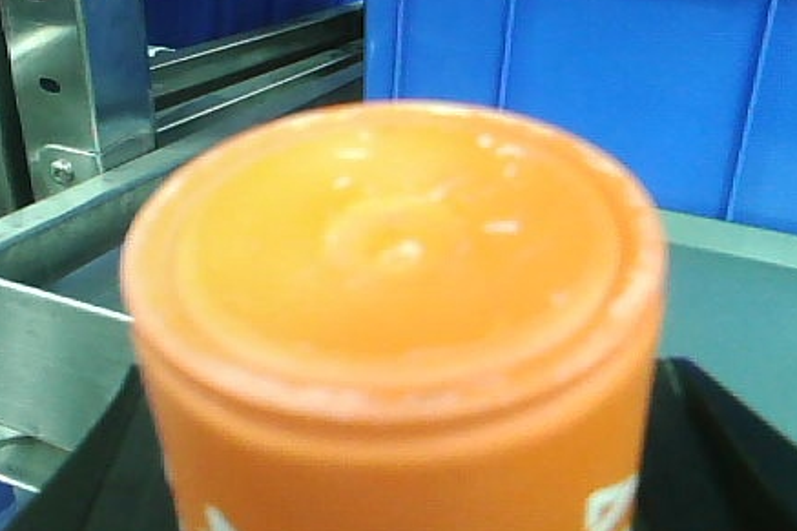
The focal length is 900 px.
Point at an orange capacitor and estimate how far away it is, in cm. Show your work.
Position in the image: (394, 301)
Edge pixels: (143, 373), (652, 373)
Size in the image = 652 − 143 = 509 px
Actual size ≈ 4.2 cm
Depth = focal length × actual size ÷ size in the image = 900 × 4.2 ÷ 509 = 7.4 cm
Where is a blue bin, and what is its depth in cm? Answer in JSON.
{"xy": [772, 70], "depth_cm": 49.1}
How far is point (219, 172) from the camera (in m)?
0.09
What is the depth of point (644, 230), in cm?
7.9
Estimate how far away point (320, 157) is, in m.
0.09
